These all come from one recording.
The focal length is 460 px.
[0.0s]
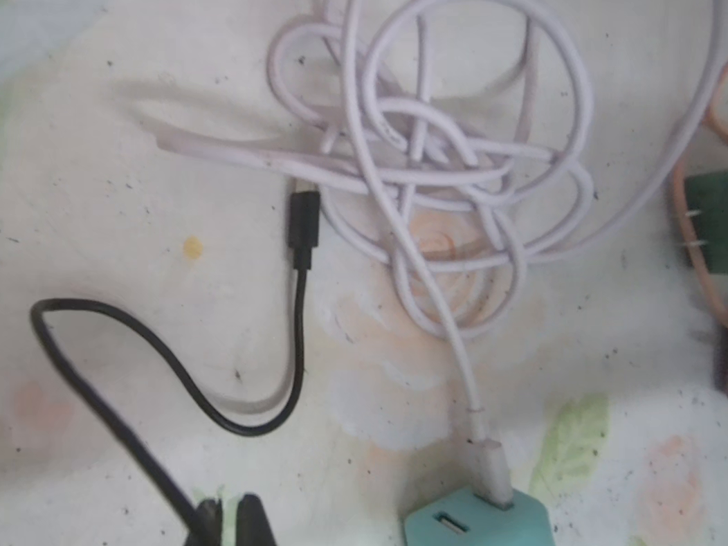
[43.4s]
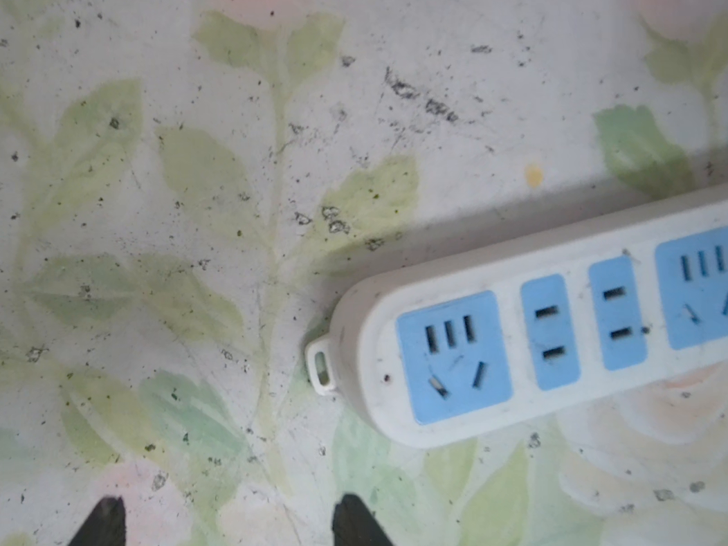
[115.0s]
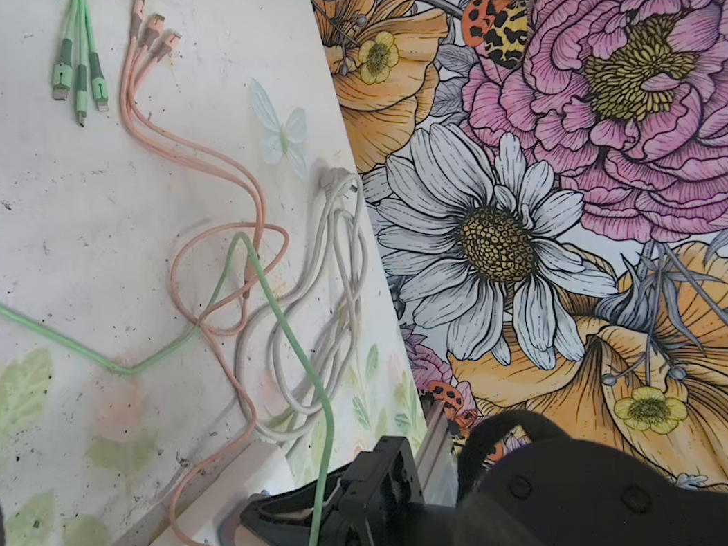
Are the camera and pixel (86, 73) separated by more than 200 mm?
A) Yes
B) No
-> A
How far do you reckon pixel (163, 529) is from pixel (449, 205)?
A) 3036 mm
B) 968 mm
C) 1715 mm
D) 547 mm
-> D
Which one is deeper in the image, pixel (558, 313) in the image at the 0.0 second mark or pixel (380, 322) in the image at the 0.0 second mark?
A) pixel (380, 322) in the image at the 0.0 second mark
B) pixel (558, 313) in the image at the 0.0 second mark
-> B
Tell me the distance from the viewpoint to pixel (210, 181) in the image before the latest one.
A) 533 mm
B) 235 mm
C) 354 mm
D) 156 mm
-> D
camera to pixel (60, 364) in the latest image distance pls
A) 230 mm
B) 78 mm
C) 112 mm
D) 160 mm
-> A
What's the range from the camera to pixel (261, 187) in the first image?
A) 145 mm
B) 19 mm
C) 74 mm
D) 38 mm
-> A
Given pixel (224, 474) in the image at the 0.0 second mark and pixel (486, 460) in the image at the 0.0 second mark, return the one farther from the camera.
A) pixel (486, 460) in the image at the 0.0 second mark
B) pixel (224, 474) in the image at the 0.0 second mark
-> A
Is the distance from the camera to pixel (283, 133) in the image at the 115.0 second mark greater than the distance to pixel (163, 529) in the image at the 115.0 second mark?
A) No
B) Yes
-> B
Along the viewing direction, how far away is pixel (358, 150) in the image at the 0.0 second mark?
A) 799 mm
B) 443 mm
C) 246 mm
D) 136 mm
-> D
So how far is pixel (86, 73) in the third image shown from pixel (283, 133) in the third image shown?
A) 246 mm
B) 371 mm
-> A
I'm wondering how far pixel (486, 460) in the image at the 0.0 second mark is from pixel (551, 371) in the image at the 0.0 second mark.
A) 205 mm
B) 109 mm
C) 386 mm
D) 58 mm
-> D
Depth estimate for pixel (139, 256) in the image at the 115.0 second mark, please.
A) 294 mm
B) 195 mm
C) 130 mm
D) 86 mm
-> A
